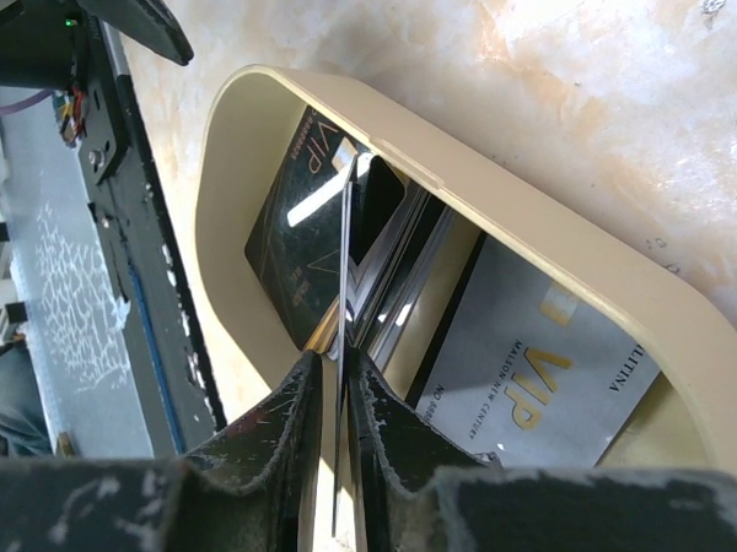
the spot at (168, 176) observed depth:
328mm.
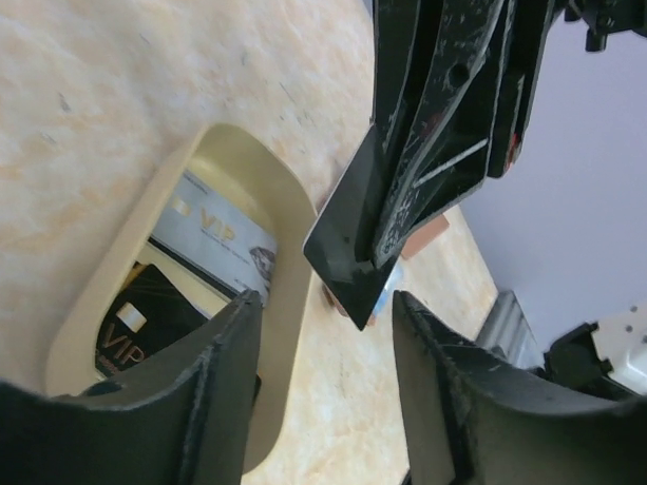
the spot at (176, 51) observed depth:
321mm.
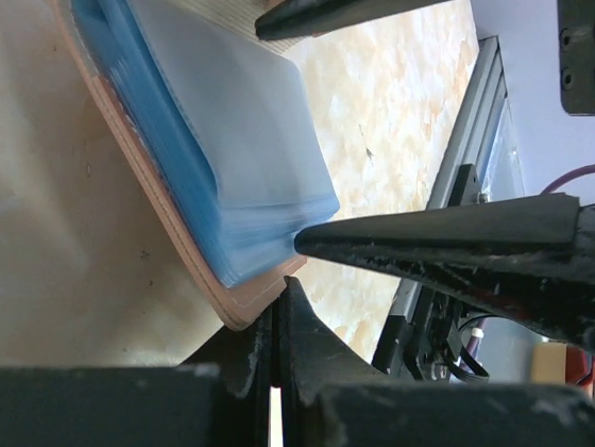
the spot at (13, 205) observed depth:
104mm.
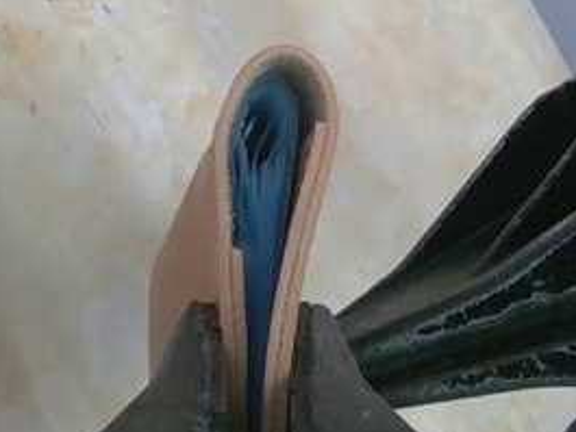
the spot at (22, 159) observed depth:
257mm.
